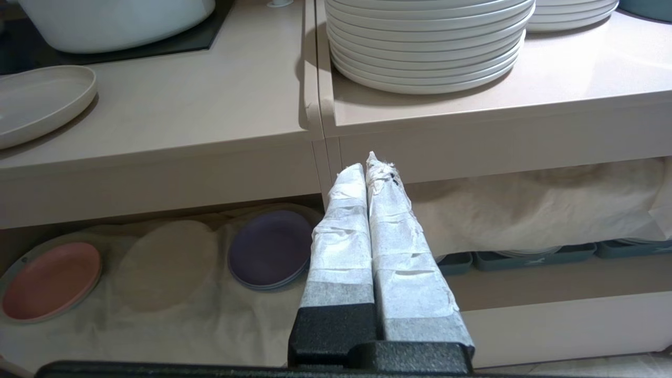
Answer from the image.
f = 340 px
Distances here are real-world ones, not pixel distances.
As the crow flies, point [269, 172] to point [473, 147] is 23.9cm.
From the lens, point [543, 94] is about 36.1cm away.
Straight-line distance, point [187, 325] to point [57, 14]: 60.0cm.
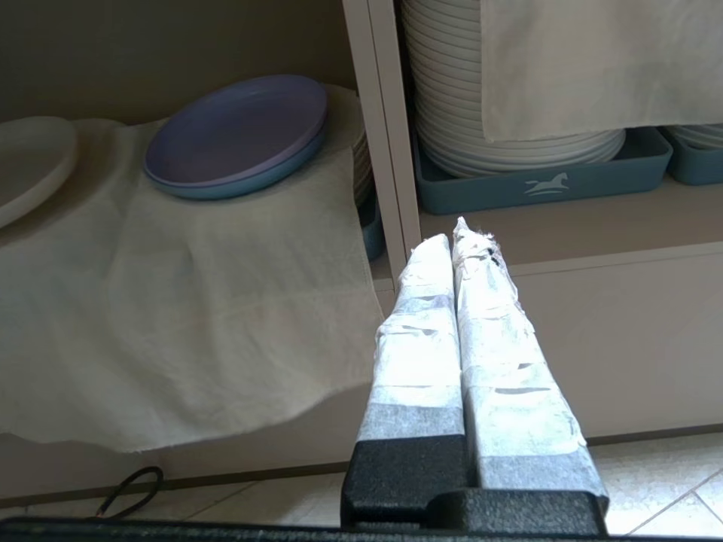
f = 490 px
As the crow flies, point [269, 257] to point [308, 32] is 31.9cm.
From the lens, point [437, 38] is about 40.9cm away.
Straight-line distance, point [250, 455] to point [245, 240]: 36.3cm.
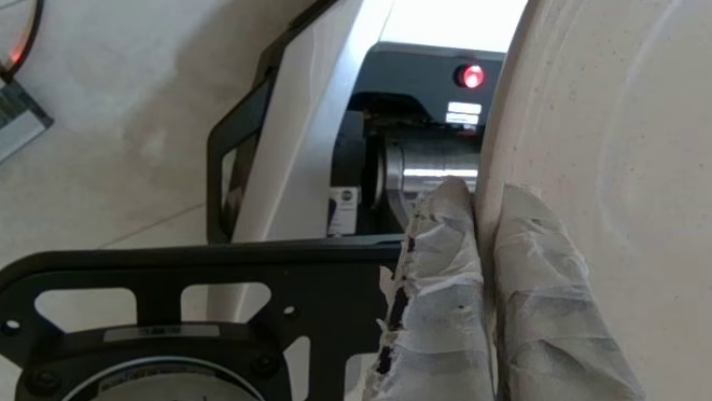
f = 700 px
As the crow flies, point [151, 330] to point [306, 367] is 6.2cm.
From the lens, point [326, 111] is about 80.7cm away.
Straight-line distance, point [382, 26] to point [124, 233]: 50.4cm.
